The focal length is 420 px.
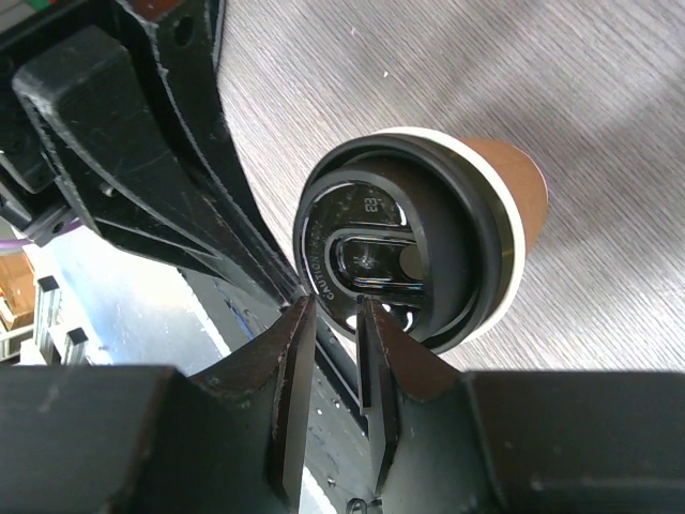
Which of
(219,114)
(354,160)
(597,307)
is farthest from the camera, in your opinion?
(597,307)

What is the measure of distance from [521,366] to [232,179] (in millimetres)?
201

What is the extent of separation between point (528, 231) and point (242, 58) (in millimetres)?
258

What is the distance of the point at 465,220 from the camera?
13.6 cm

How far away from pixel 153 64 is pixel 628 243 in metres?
0.209

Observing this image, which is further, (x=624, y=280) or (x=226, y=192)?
(x=624, y=280)

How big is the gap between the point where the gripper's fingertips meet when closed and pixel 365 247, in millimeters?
25

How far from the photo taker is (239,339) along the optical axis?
0.430 m

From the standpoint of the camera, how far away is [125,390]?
1.33 inches

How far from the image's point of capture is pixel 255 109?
324 mm

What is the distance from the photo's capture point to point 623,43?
17.7 centimetres

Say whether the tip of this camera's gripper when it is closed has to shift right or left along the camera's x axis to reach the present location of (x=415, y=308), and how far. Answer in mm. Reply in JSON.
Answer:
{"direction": "right", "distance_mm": 28}

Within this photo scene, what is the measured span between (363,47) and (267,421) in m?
0.242

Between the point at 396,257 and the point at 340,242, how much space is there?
0.076 feet

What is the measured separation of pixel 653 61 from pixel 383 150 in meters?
0.124

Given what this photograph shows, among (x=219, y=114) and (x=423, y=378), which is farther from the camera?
(x=219, y=114)

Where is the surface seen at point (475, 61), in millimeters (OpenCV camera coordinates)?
(68, -101, 215)

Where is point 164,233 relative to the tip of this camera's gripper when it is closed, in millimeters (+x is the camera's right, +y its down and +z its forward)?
(-65, -27, 8)

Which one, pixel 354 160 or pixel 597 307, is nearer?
pixel 354 160

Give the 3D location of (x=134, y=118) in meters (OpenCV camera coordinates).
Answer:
(-0.054, -0.036, 0.107)

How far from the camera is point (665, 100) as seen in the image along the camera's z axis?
0.174 m

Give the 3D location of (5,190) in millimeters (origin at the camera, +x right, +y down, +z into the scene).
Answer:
(-107, -21, 131)

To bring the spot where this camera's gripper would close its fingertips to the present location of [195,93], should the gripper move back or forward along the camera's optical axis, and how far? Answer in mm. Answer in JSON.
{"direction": "back", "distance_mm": 28}

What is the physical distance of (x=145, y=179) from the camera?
119 millimetres

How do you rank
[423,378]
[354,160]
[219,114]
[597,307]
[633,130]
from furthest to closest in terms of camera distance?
[597,307] → [633,130] → [354,160] → [219,114] → [423,378]

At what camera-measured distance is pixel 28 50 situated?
0.290ft

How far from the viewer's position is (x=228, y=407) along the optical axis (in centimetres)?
4.6
